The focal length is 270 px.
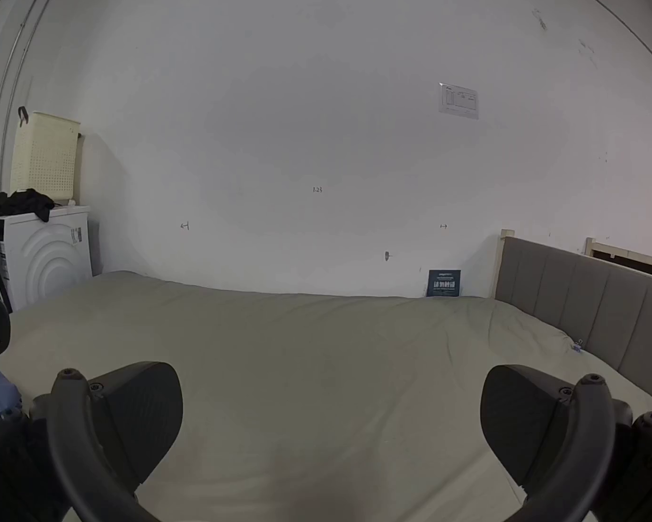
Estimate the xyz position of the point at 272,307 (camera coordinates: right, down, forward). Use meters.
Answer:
(-0.203, 0.177, 1.008)

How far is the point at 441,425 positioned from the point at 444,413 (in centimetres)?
3.7

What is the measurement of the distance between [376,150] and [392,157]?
0.252 ft

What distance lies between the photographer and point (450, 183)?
1157 mm

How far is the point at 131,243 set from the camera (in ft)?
3.98

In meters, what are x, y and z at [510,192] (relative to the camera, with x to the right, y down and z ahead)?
(0.972, -0.343, 1.162)

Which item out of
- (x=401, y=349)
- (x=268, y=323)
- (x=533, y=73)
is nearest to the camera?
(x=401, y=349)

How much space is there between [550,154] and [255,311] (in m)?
1.75

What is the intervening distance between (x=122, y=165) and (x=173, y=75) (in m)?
0.55

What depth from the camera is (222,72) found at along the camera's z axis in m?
1.03

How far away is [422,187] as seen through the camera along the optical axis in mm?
1162

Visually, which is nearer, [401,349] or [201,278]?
[401,349]

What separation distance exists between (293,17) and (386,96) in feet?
2.12

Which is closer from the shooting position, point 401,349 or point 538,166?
point 401,349

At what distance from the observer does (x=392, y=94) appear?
1.06 m

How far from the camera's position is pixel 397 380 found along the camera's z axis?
23.83 inches

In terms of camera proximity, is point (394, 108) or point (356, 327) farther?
point (394, 108)

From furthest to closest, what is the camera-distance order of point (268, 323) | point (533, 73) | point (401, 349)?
1. point (533, 73)
2. point (268, 323)
3. point (401, 349)

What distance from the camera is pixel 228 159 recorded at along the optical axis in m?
1.13

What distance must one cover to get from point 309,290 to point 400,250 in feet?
1.52

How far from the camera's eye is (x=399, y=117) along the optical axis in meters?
1.09

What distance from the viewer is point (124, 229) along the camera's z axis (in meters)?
1.20

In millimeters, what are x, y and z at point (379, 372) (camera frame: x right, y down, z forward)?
(133, 284, 642)
